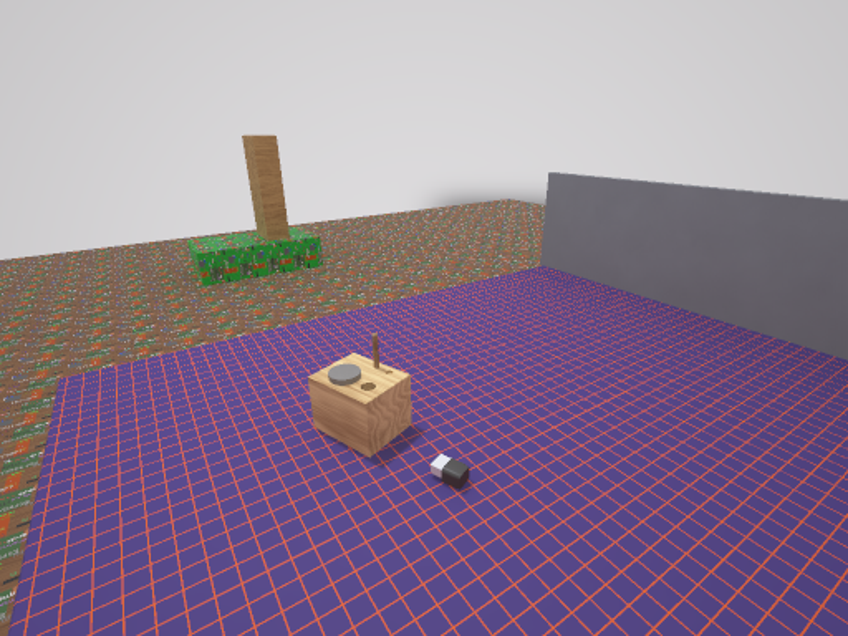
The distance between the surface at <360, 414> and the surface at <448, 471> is 10.3 cm.
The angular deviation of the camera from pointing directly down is 67°.
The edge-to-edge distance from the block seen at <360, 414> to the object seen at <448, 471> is 6.7 cm.
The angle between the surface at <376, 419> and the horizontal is 90°.
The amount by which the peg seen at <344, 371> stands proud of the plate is 0.7 cm.
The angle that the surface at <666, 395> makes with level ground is 0°.
